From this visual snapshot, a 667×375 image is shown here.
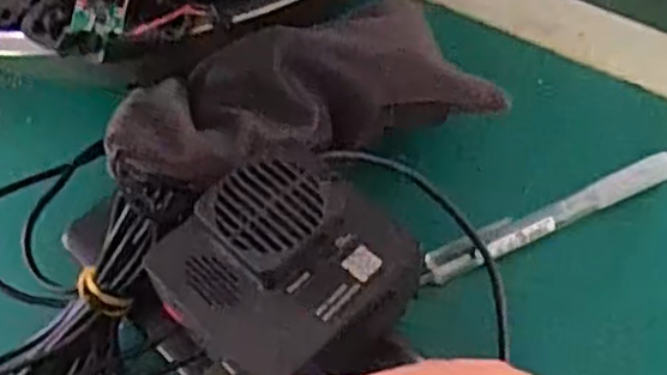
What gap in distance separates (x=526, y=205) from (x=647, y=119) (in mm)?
76

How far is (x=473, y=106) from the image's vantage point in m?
0.35

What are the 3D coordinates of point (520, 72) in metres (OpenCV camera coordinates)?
(0.091, -0.056, 0.418)

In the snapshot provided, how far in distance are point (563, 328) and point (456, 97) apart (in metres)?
0.10

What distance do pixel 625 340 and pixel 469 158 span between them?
0.338 ft

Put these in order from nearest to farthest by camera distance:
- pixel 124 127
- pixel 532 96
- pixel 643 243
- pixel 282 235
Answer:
pixel 282 235, pixel 124 127, pixel 643 243, pixel 532 96

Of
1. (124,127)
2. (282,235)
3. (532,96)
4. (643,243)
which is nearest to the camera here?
(282,235)

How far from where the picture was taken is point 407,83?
346 millimetres

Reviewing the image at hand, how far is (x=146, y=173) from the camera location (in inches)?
12.60

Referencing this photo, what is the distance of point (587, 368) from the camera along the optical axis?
34.1 cm

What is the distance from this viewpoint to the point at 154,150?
12.73 inches

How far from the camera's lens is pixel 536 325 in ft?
1.14

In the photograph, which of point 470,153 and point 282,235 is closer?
point 282,235

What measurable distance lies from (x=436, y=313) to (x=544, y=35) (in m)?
0.17

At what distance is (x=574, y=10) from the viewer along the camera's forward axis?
0.45 meters

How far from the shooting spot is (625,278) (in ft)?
1.19

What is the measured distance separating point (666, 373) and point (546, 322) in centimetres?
5.0

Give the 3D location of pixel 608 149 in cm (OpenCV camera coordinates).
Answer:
(12.7, -1.8, 39.5)

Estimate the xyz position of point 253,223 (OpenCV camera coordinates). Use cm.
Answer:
(-2.8, 1.3, 29.5)

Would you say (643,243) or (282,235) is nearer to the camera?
(282,235)

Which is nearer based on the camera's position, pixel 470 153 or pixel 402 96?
pixel 402 96

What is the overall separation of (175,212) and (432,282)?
0.375 feet

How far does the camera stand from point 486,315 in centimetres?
35.2
